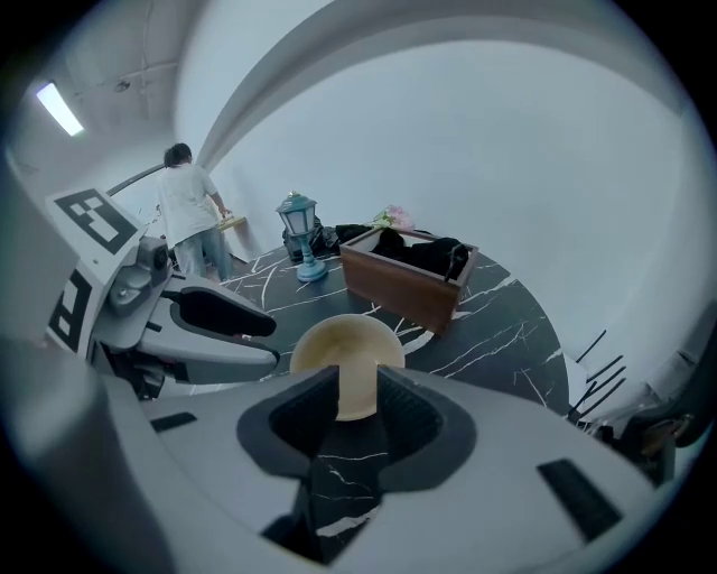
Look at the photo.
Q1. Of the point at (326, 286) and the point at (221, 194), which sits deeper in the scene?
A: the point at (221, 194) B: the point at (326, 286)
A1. A

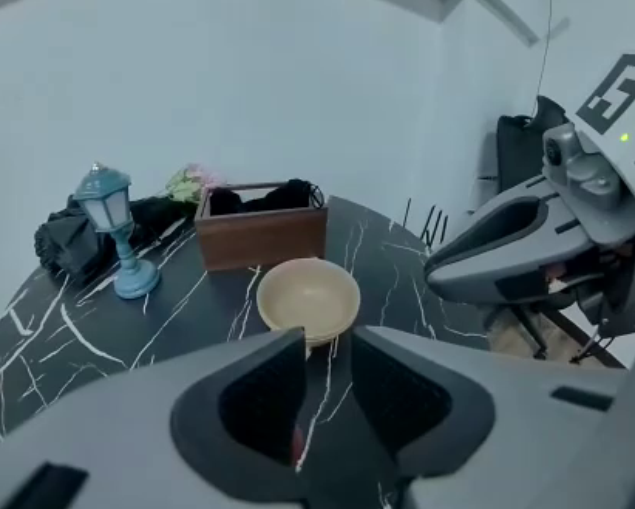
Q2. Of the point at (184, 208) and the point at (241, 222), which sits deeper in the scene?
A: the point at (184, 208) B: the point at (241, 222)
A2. A

